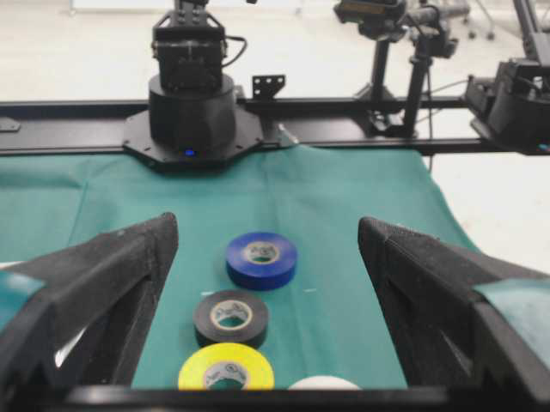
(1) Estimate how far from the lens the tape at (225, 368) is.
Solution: around 45.0 cm
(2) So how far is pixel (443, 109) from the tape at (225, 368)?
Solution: around 72.4 cm
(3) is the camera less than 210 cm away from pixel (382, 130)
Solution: yes
